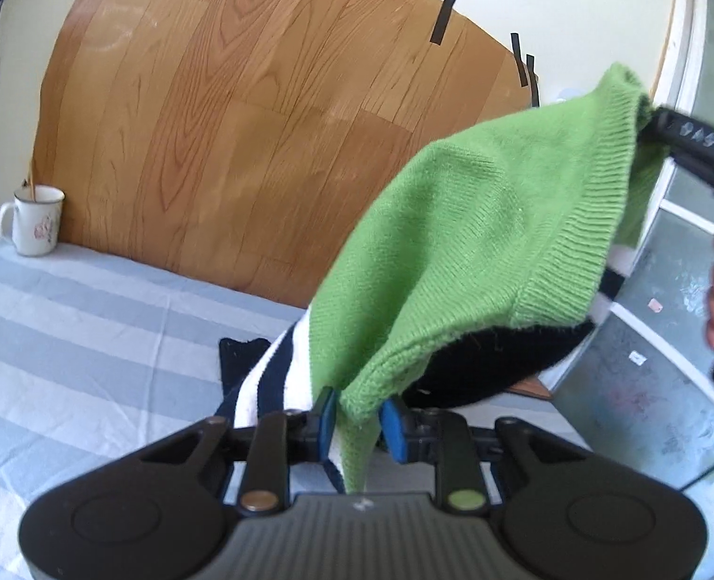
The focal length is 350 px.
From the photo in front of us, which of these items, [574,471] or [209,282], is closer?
[574,471]

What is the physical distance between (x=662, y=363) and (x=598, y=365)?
0.161 metres

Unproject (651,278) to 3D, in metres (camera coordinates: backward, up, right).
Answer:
(-0.557, 0.038, 0.626)

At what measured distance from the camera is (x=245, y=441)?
0.088m

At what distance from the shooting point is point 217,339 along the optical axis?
450mm

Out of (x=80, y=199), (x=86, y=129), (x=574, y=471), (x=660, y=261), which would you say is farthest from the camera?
(x=660, y=261)

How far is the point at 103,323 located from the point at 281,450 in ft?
1.384

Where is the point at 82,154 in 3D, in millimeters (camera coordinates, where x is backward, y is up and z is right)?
(-348, 194, -377)

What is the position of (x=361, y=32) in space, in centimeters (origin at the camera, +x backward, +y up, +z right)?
(-37.3, 34.0, 0.5)

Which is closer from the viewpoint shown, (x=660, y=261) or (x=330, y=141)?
(x=330, y=141)

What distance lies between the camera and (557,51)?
42.6 centimetres

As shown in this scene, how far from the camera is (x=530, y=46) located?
0.419m

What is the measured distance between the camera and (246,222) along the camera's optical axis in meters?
0.457

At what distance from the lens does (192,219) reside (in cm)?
43.5

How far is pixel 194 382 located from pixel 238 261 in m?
0.188

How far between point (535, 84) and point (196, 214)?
1.809 ft

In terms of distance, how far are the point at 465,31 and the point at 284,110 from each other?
0.945ft

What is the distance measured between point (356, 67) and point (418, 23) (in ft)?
0.382

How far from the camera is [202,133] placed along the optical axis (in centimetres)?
38.7

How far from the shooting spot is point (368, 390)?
11.8 centimetres

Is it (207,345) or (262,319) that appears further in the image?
(262,319)

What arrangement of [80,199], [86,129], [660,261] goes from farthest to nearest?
[660,261]
[80,199]
[86,129]

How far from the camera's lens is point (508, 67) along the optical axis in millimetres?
424
